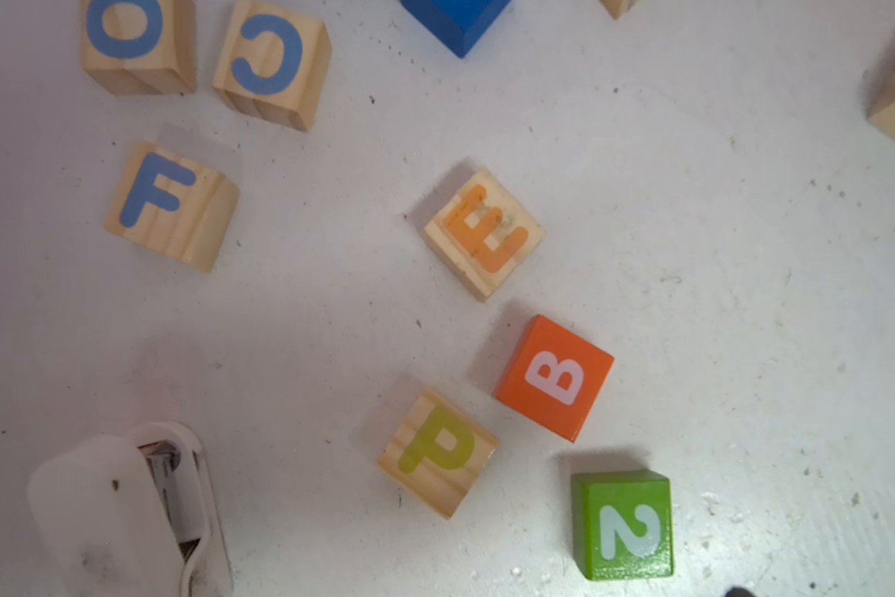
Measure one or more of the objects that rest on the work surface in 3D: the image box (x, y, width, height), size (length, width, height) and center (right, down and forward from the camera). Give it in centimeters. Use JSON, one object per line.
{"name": "wooden letter block", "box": [105, 142, 134, 131], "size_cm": [3.3, 2.9, 1.5], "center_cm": [-8.9, -2.5, 16.3]}

